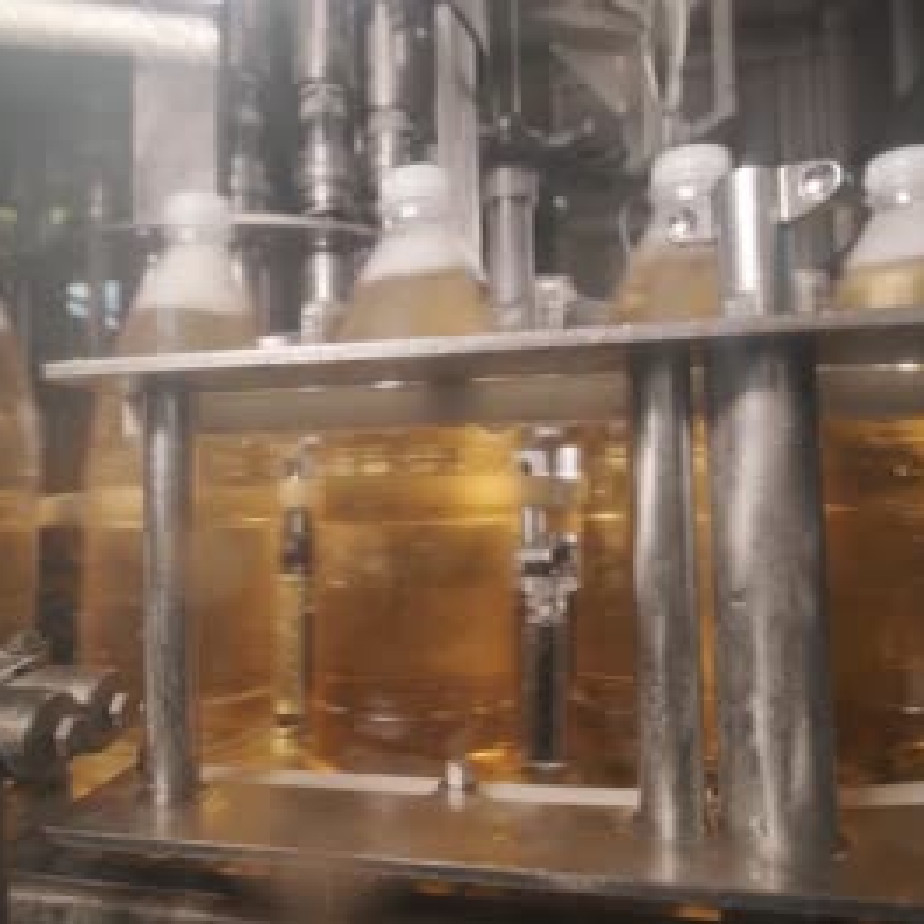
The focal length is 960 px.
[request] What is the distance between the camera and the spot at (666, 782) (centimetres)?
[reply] 34.8 cm or so.
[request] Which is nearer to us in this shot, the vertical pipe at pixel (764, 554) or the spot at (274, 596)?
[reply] The nearer one is the vertical pipe at pixel (764, 554).
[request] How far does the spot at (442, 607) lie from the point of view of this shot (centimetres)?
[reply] The depth is 53.0 cm.
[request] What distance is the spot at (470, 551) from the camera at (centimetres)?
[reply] I'd estimate 53.9 cm.
